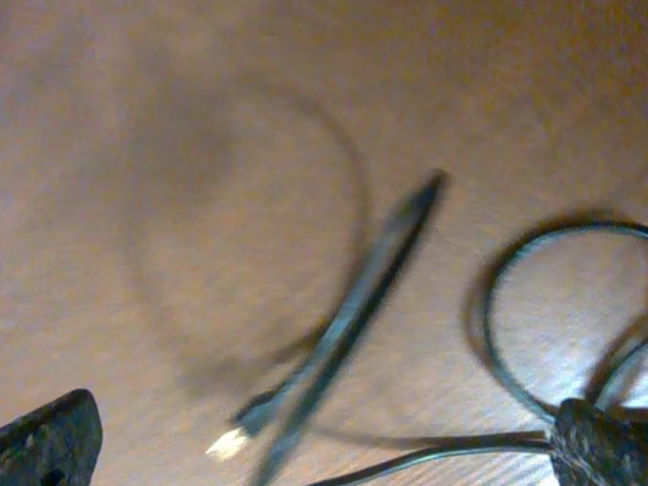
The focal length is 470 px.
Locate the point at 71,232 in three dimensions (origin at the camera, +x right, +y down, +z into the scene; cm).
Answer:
(-13.1, -0.6, 24.3)

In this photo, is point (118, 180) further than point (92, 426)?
Yes

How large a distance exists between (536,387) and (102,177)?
242mm

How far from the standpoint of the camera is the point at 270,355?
23.6cm

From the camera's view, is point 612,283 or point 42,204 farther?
point 42,204

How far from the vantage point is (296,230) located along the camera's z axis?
0.766 ft

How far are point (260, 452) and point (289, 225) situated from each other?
11.7 cm

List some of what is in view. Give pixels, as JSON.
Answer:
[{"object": "fuzzy cord", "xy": [364, 301]}]

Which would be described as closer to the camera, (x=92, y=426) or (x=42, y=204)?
(x=92, y=426)

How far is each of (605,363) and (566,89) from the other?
134 millimetres

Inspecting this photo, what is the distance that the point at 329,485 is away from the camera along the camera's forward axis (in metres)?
0.24

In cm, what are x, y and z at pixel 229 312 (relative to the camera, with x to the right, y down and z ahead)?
(-4.8, 3.5, 23.7)

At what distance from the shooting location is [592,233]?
8.74 inches

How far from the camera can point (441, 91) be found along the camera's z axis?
0.741 ft

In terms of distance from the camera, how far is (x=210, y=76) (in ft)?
0.77

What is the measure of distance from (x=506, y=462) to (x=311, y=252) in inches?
5.62

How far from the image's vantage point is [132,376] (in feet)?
0.80

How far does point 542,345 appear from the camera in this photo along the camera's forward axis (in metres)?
0.23
